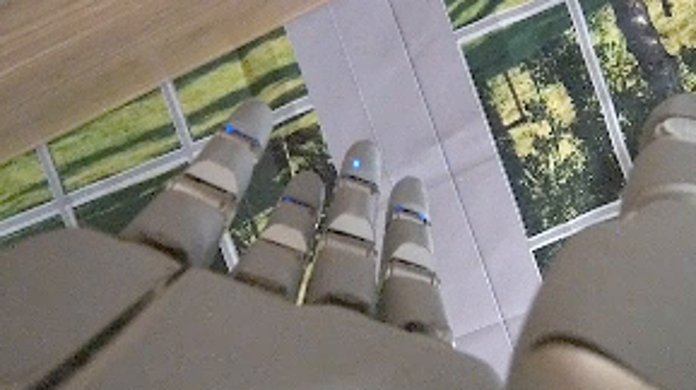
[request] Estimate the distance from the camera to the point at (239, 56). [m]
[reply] 0.534
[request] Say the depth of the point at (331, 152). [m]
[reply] 0.525
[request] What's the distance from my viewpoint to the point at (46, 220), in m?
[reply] 0.567
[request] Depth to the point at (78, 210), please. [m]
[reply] 0.563
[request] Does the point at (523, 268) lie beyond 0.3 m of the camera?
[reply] Yes
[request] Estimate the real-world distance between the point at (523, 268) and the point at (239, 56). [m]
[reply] 0.336
